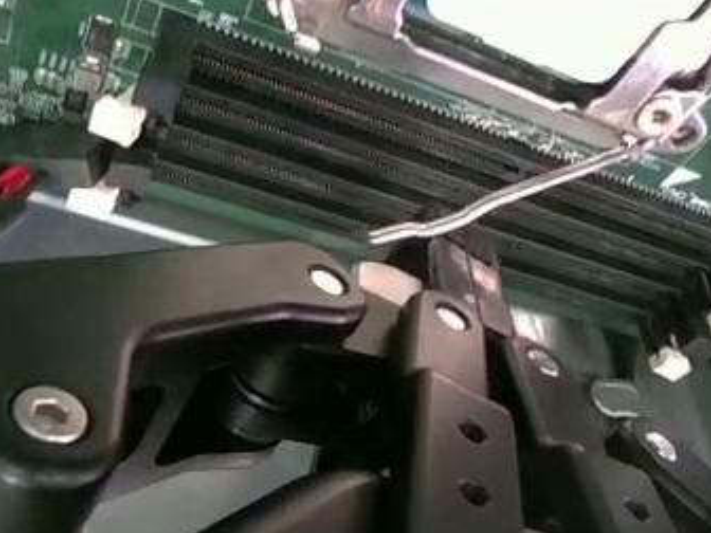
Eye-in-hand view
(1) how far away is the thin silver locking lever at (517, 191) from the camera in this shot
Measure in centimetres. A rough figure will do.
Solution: About 17 cm.
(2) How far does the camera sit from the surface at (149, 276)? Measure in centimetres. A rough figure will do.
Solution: That's 10 cm.
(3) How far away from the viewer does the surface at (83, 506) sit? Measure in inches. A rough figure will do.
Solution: 3 in, roughly.
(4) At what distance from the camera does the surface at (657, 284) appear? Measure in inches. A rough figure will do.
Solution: 8 in from the camera.
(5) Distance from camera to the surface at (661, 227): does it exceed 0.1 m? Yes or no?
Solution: Yes.
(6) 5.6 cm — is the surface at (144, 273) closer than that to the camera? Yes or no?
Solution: No.
